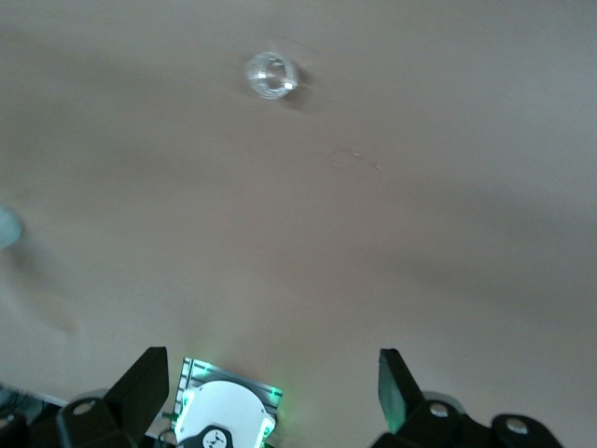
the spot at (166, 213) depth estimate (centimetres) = 56
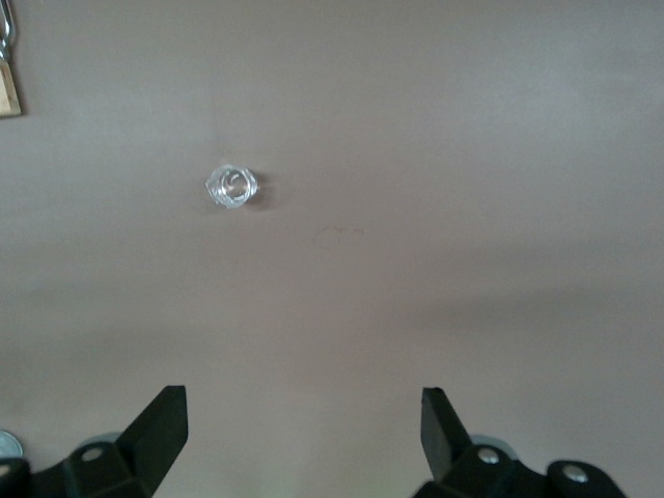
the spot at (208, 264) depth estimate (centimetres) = 54
